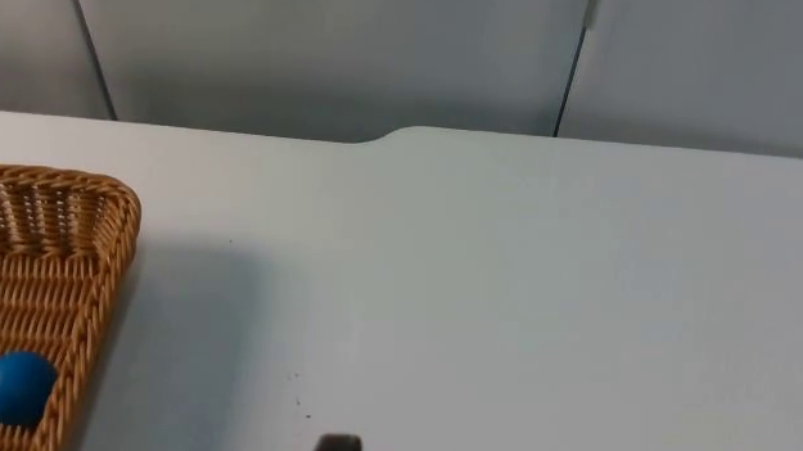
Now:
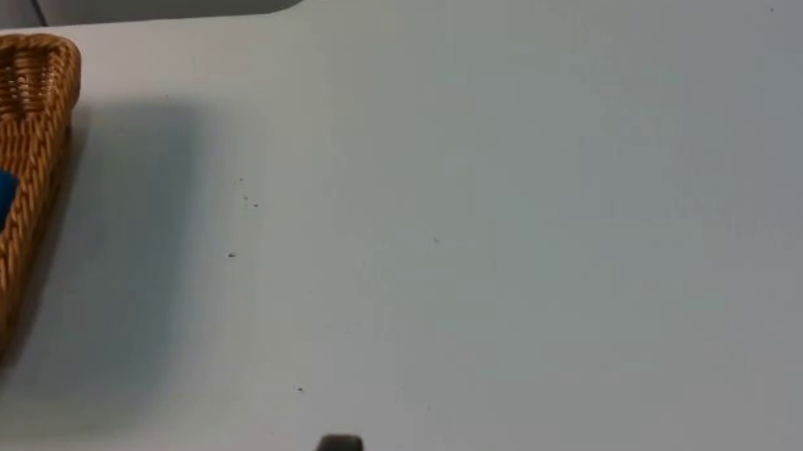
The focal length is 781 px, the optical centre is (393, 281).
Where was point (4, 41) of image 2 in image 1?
[59, 178]
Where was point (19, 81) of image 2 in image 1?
[70, 218]
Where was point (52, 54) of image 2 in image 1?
[109, 201]
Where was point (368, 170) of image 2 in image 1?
[437, 385]
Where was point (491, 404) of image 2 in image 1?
out of view
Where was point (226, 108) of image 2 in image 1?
[291, 269]
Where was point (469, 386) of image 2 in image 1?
out of view
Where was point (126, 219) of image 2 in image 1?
[163, 409]
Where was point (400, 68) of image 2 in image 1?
[488, 246]
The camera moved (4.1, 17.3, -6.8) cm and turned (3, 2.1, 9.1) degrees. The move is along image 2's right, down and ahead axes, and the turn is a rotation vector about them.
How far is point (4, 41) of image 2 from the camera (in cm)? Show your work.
Same point in image 1: (59, 178)
Lens distortion: small
With the camera's turn undone = (59, 178) rotated by (-3, -2.1, -9.1) degrees = (17, 275)
Shift in y = 275 - 41 = 234 px
Pixels from centre = 275 - 281 = -6 px
Depth = (focal length * move down - pixels from centre * move ahead) / shift = (781 * 17.3 - (-6) * (-6.8)) / 234 = (13511.3 - 40.8) / 234 = 13470.5 / 234 = 57.6 cm
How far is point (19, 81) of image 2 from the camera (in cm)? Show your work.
Same point in image 1: (70, 218)
Lens distortion: small
With the camera's turn undone = (70, 218) rotated by (-3, -2.1, -9.1) degrees = (34, 313)
Shift in y = 313 - 81 = 232 px
Pixels from centre = 313 - 281 = 32 px
Depth = (focal length * move down - pixels from centre * move ahead) / shift = (781 * 17.3 - 32 * (-6.8)) / 232 = (13511.3 - (-217.6)) / 232 = 13728.9 / 232 = 59.2 cm
